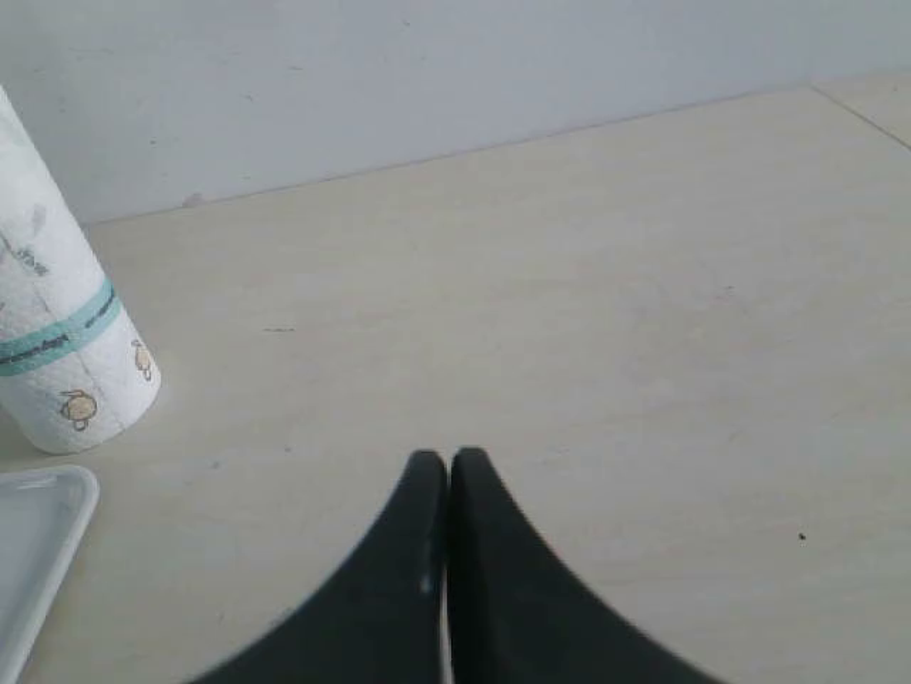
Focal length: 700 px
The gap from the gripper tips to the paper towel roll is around 34.7 cm.
